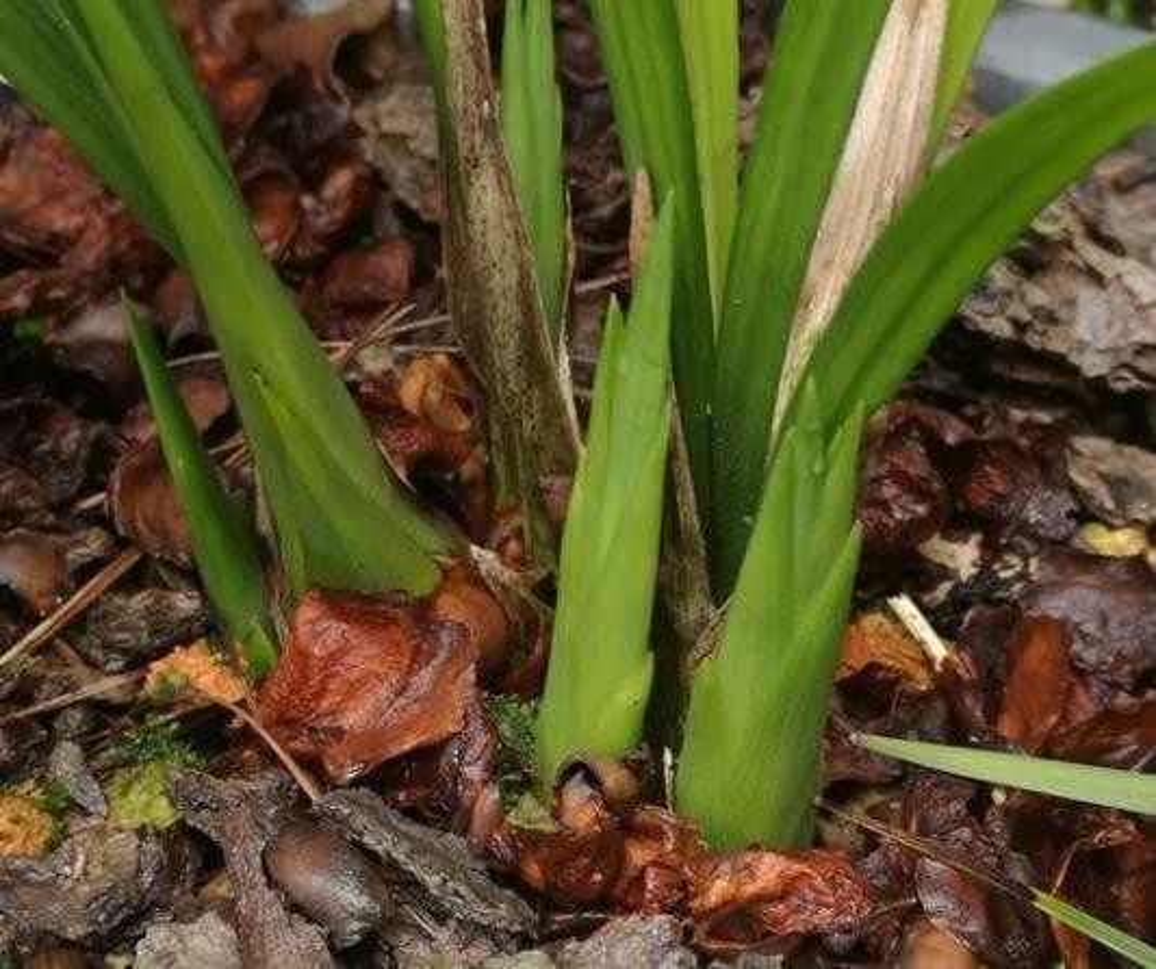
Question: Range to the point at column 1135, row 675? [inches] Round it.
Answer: 20 inches

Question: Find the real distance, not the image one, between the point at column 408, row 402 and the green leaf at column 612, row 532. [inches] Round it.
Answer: 5 inches

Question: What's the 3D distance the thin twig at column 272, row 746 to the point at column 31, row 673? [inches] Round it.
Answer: 2 inches

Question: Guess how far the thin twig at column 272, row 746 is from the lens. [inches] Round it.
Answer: 19 inches

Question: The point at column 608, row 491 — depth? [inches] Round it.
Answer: 17 inches

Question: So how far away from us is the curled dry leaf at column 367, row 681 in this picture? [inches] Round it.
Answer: 19 inches

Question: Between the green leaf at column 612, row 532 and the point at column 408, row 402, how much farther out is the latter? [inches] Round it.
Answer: 4 inches

